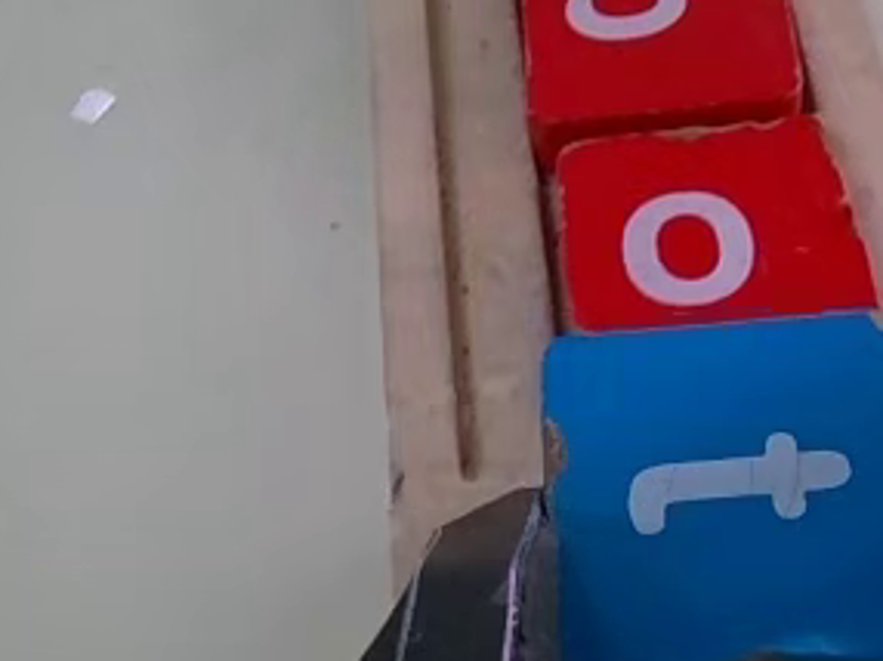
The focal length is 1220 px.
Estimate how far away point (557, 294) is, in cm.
13.5
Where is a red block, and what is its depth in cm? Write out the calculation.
Location: (680, 227)
Edge pixels: (561, 240), (850, 211)
Size in the image = √((850 − 561)² + (240 − 211)²) = 290 px
Real size ≈ 2.9 cm
Depth = focal length × real size / size in the image = 1220 × 2.9 / 290 = 12.2 cm
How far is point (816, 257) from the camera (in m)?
0.121
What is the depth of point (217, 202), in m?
0.146
